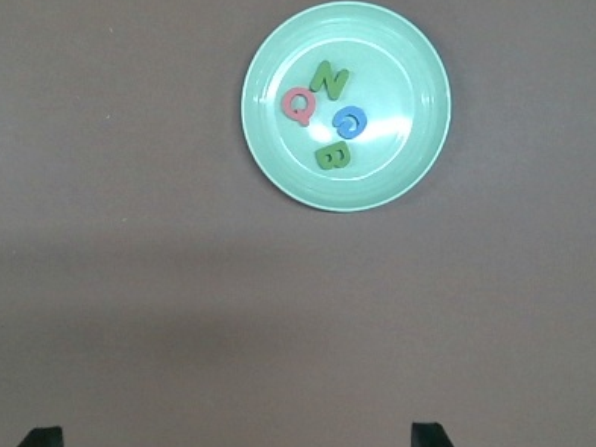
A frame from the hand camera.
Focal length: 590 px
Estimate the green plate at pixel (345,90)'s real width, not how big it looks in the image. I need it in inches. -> 7.8 in
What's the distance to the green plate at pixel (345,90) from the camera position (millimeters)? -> 574 mm
